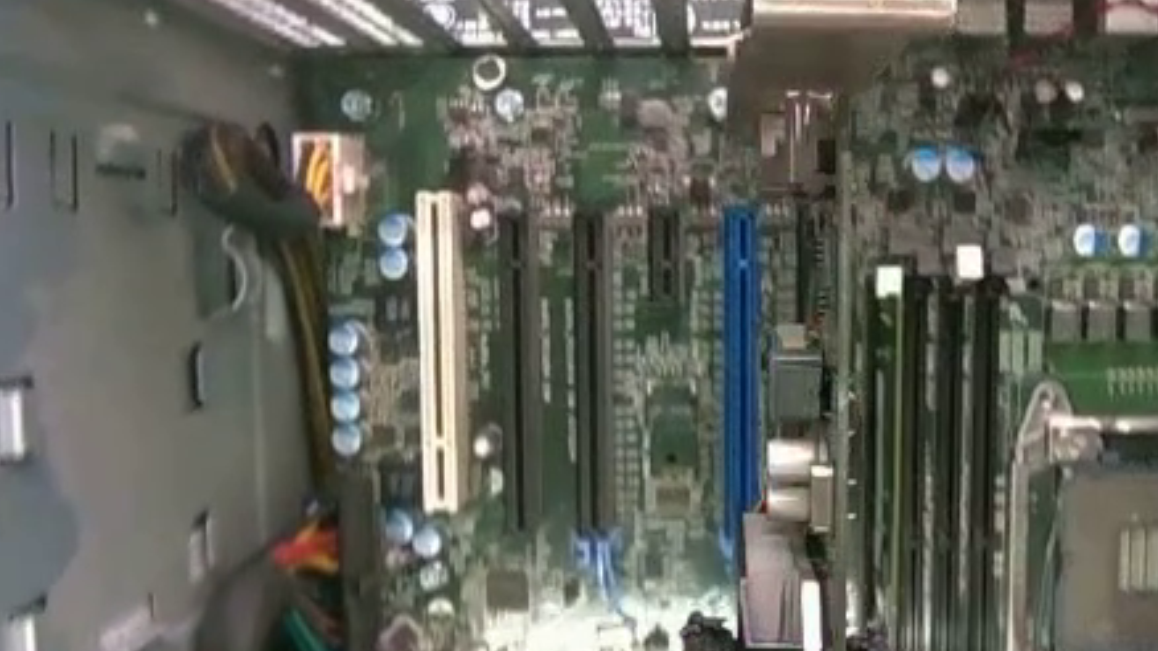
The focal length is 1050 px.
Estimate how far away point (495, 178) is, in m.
0.288
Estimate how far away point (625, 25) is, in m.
0.256
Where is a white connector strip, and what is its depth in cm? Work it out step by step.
Position in the image: (442, 337)
Edges: (438, 191), (446, 511)
Size in pixels = √((446 − 438)² + (511 − 191)²) = 320 px
True size ≈ 8.6 cm
Depth = focal length × true size / size in pixels = 1050 × 8.6 / 320 = 28.2 cm
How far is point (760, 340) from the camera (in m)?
0.292
